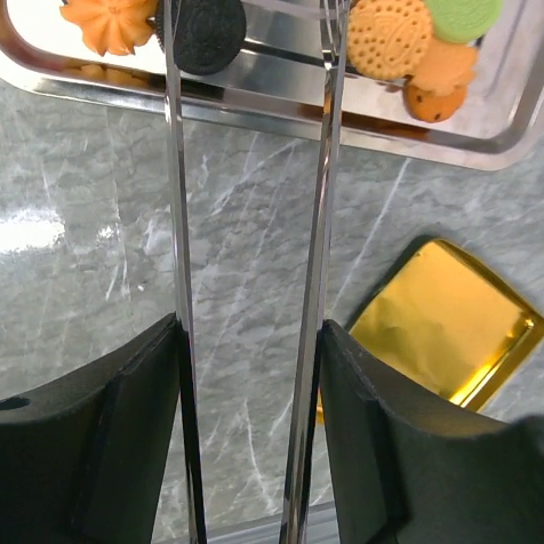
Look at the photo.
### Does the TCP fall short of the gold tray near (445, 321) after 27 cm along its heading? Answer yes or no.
No.

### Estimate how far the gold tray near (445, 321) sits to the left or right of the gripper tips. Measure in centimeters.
Maybe 15.1 cm to the right.

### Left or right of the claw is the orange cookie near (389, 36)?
Easy: right.

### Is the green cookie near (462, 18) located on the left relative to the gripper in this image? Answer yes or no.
No.

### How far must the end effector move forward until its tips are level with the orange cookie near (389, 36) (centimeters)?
Around 17.3 cm to go.

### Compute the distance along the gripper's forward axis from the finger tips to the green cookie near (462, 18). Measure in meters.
0.185 m in the pointing direction.

